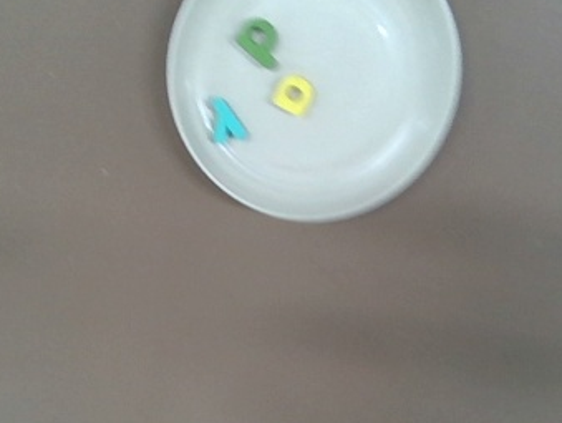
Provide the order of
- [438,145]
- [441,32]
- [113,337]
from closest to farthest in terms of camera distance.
[441,32] → [438,145] → [113,337]

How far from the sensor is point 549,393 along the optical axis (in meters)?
0.55

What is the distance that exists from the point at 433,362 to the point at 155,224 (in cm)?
25.9

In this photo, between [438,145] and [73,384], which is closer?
[438,145]

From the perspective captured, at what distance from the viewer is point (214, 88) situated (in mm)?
462

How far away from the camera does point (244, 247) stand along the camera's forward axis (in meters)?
0.50

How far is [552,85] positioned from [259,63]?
0.21 m

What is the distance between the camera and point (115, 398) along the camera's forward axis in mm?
541

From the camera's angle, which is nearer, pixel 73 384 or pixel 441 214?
pixel 441 214

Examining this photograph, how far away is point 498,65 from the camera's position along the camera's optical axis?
1.550 ft

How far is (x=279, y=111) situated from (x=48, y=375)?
0.30 metres

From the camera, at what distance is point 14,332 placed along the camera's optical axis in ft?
1.70

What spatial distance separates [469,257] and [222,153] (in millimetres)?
212

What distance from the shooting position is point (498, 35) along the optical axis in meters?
0.47

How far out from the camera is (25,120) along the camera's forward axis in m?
0.47

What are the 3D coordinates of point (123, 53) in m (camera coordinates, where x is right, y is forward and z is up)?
(-0.112, 0.460, 0.110)

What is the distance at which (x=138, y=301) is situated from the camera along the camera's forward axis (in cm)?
51.4

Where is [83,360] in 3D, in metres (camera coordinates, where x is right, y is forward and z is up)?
(-0.167, 0.529, -0.127)

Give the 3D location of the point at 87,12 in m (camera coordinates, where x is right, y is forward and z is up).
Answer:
(-0.135, 0.451, 0.137)

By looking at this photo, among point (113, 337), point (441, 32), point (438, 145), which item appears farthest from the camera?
point (113, 337)

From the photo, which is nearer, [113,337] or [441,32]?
[441,32]

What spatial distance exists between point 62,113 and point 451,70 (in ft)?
0.91

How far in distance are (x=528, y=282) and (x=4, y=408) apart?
0.46 metres
